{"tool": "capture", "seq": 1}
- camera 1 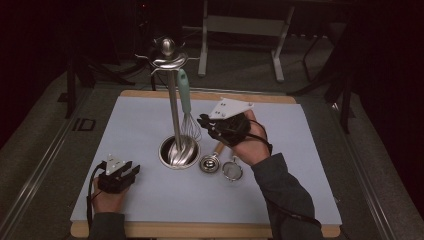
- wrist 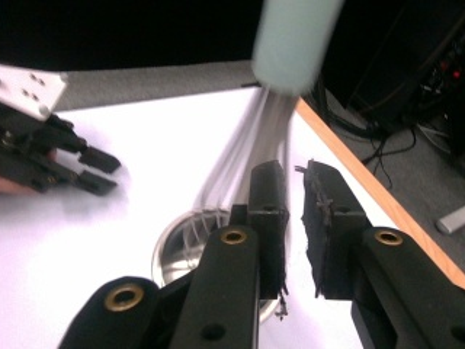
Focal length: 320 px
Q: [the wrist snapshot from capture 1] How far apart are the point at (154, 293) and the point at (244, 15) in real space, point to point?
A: 1.6 metres
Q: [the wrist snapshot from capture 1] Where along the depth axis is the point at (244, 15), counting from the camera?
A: 1.5 metres
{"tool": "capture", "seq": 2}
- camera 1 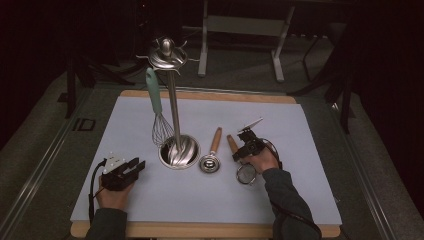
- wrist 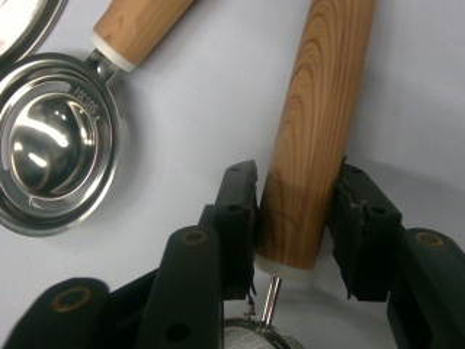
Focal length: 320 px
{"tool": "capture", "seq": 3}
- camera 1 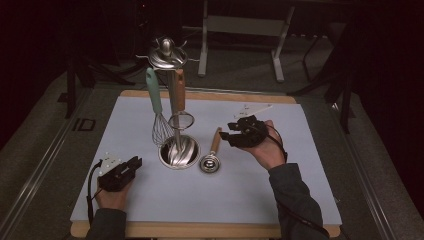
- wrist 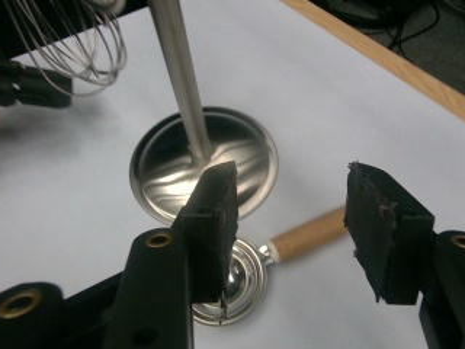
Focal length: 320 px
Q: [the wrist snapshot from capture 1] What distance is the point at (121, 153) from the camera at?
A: 0.4 metres
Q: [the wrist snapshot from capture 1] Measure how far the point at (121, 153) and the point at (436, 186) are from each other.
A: 1.5 metres
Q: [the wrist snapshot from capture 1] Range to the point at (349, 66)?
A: 1.3 metres
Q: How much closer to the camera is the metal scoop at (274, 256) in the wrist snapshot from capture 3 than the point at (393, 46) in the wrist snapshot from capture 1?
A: 1.1 metres
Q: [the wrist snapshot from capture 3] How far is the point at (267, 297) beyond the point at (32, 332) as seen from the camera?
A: 0.2 metres
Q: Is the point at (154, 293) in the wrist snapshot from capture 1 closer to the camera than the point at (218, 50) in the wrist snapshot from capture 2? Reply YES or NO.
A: YES
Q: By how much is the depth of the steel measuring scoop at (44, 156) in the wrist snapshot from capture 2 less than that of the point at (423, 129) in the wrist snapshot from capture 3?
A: 0.2 metres
